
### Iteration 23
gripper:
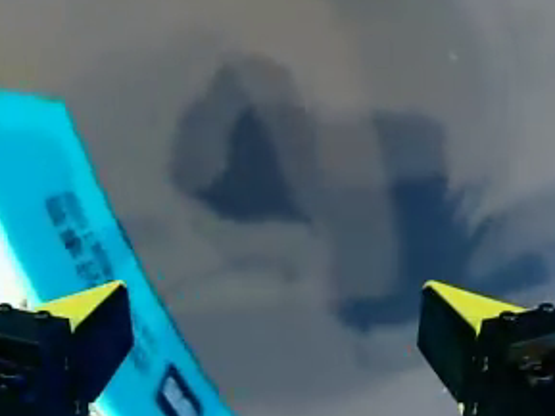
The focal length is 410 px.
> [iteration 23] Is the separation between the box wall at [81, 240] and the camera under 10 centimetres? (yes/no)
no

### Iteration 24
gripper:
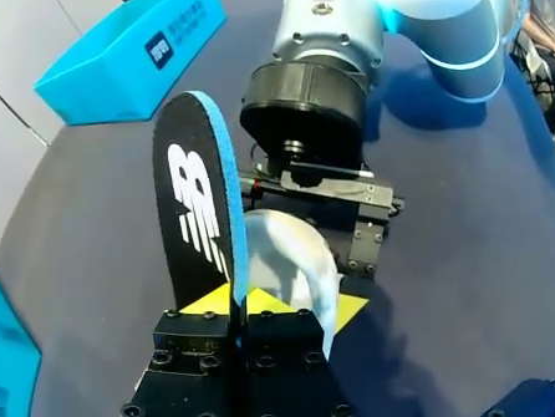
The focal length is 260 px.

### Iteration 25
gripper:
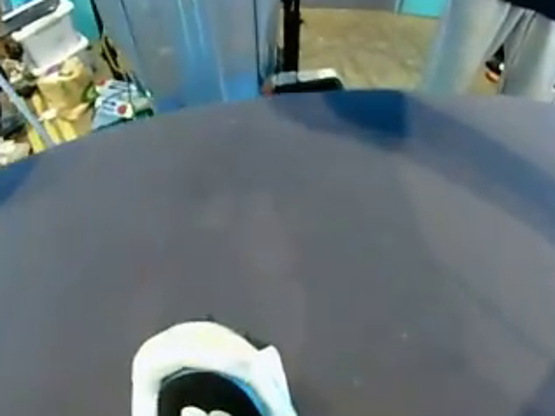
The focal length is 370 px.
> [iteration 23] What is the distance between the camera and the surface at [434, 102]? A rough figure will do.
It's roughly 31 centimetres from the lens.
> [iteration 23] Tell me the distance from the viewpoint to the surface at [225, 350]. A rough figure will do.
The camera is 35 centimetres from the surface at [225, 350].

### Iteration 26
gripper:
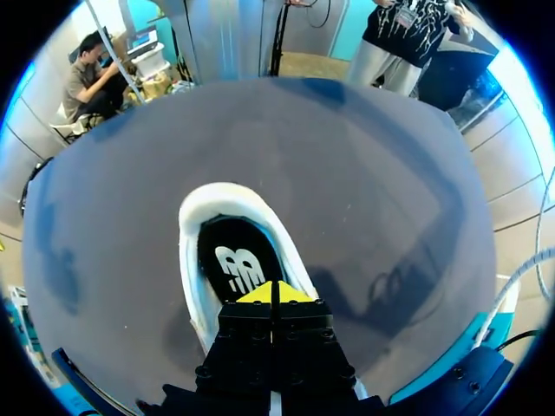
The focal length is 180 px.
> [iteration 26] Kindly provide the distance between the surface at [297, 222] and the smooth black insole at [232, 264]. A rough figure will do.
roughly 11 centimetres
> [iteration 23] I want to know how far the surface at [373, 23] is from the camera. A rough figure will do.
The depth is 30 centimetres.

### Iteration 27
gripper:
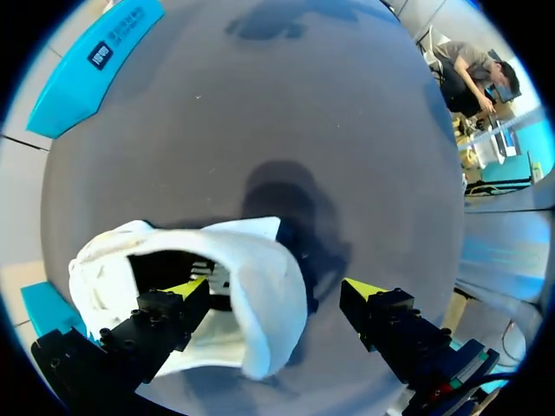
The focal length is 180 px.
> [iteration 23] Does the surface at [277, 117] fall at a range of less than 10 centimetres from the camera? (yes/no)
no
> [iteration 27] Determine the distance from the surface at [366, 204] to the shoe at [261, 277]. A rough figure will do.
Around 14 centimetres, point to point.
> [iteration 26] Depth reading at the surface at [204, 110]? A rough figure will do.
The surface at [204, 110] sits about 25 centimetres away.
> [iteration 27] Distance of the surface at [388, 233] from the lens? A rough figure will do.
Roughly 17 centimetres from the viewpoint.
